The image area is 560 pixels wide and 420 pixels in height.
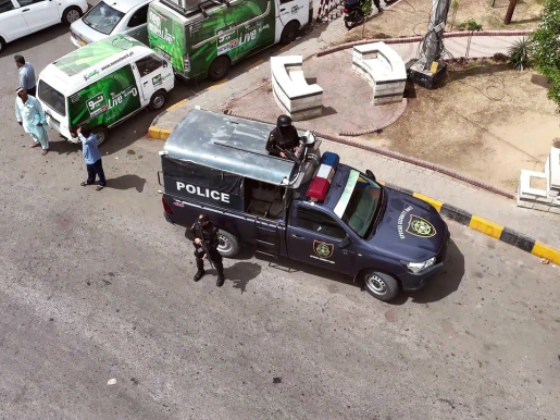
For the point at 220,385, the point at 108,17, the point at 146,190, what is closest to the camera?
the point at 220,385

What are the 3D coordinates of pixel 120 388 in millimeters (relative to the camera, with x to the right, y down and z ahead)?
(-2389, 2673, 8147)

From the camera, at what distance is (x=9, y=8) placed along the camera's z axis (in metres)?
15.4

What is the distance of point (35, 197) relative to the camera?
446 inches

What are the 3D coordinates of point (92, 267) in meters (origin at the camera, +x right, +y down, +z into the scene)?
(-3.40, 1.04, 9.92)

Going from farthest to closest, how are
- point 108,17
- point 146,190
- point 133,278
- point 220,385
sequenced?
point 108,17
point 146,190
point 133,278
point 220,385

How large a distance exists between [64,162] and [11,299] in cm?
386

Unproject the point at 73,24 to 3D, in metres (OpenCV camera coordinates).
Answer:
(-5.70, -5.11, 15.01)

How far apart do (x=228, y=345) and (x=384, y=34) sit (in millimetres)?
10943

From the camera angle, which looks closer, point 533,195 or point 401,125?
point 533,195

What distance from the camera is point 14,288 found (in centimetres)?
954

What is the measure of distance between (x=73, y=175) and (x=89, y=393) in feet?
17.7

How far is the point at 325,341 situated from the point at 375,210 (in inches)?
92.1

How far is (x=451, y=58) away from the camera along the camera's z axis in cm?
1462

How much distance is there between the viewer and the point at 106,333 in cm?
886

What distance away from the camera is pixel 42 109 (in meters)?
12.2

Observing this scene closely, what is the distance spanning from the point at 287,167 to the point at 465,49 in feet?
28.5

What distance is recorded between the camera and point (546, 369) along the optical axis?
849cm

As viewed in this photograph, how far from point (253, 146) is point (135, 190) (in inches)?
135

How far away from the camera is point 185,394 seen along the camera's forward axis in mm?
8090

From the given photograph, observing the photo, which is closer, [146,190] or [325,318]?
[325,318]

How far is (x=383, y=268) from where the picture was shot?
8.96 metres
